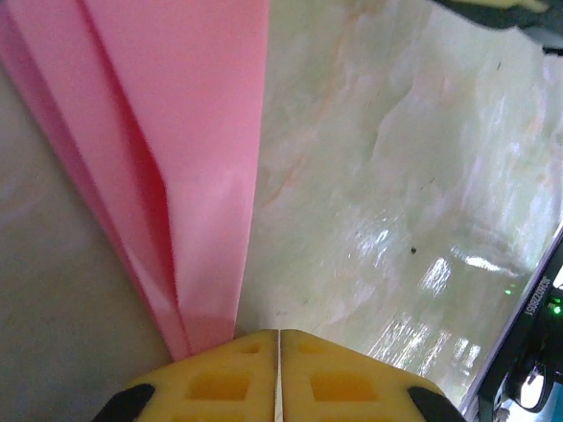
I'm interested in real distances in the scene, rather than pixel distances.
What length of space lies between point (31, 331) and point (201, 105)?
45 millimetres

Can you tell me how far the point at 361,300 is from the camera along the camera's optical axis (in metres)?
0.122

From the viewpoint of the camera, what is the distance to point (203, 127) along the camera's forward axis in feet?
0.220

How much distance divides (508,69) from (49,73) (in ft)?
0.578

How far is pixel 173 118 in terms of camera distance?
0.206 ft

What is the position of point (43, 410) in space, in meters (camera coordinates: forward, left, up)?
(0.060, 0.039, -0.032)

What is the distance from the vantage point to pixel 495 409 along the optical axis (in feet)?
0.908

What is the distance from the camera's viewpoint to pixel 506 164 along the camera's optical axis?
0.191 m

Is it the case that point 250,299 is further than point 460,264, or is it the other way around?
point 460,264

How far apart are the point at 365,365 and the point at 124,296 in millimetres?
46

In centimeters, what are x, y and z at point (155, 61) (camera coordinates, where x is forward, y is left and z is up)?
(5.9, 2.0, 2.4)

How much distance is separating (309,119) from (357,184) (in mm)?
28

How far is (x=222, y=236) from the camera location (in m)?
0.076

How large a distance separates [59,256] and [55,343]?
1.5 centimetres

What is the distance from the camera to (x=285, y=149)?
8.3 centimetres

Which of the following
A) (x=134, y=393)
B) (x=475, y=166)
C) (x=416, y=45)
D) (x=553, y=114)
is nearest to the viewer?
(x=134, y=393)

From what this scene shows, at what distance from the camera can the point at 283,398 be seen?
0.207ft

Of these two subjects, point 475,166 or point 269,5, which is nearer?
point 269,5

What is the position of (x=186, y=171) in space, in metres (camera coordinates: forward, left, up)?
(0.067, 0.017, 0.007)

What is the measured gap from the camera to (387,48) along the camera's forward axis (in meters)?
0.099

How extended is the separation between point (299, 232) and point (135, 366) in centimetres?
4.6

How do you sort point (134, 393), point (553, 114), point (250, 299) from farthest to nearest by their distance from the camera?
point (553, 114) > point (250, 299) > point (134, 393)

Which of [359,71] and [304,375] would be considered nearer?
[304,375]
